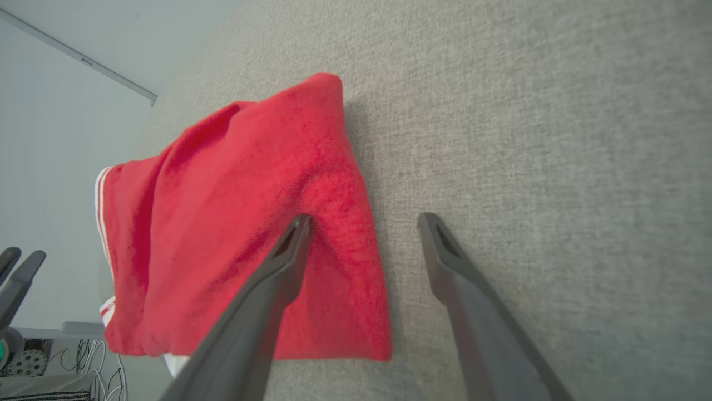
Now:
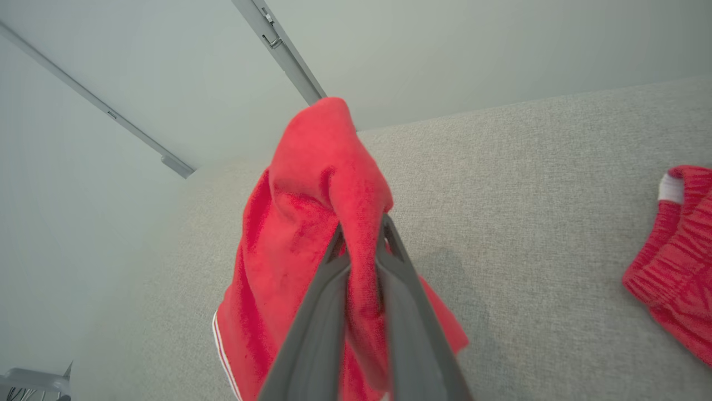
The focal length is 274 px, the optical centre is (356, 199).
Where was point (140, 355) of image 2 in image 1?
hidden
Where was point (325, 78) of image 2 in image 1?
out of view
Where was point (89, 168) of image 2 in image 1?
[88, 128]
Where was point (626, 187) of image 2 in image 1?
out of view
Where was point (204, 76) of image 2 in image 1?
out of view
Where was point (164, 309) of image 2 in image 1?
hidden
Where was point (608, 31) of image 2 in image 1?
out of view
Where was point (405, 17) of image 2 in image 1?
out of view
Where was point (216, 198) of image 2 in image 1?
[198, 56]
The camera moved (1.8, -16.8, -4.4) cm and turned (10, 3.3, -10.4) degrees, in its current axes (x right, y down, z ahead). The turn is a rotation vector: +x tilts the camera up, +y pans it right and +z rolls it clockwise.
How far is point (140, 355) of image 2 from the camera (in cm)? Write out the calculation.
Match in image 1: hidden, so can't triangulate
Depth ≈ 32.5 cm
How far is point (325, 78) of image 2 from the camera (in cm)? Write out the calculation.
Match in image 1: out of view, so can't triangulate
Depth ≈ 63.4 cm
